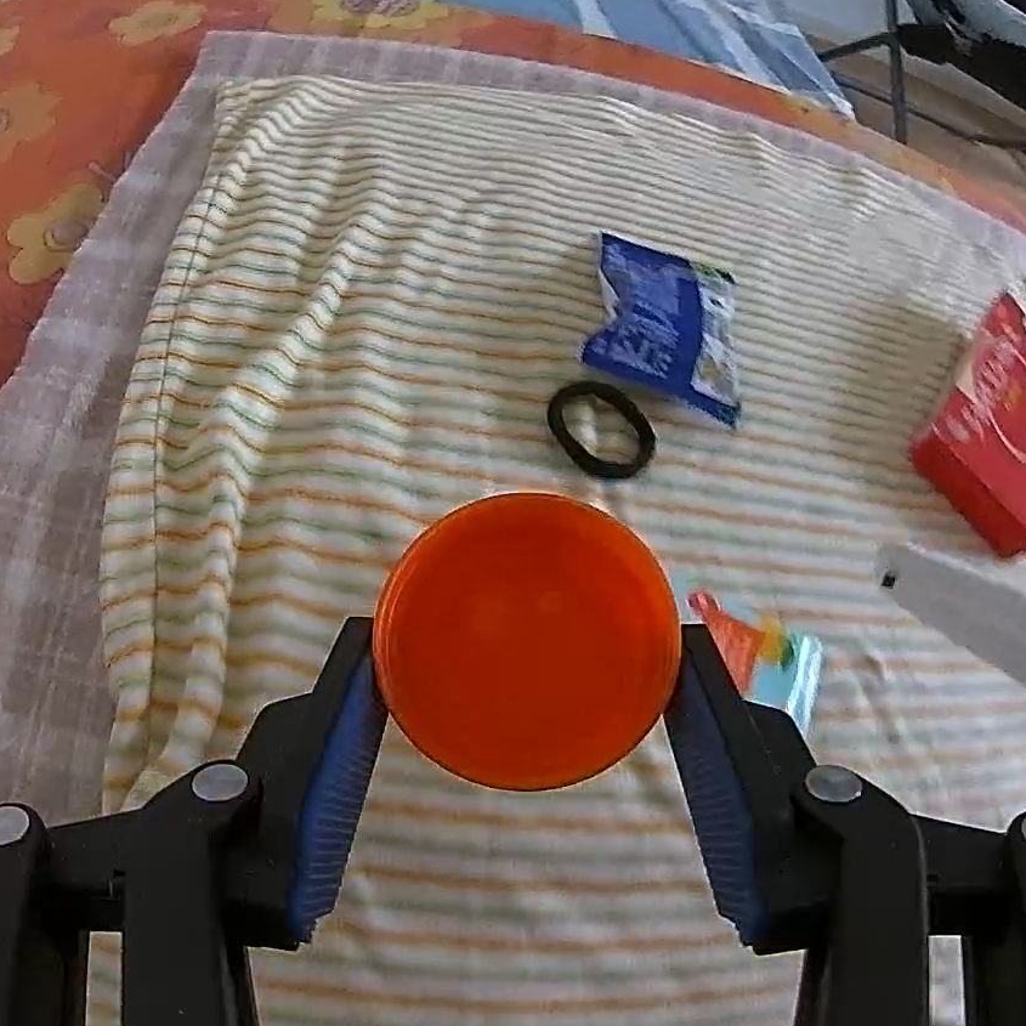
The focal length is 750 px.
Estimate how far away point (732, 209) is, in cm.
37.2
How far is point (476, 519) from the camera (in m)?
0.116
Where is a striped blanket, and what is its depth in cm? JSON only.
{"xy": [373, 306], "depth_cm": 27.7}
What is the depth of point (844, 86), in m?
1.358
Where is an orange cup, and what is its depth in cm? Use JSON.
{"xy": [528, 624], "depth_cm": 11.1}
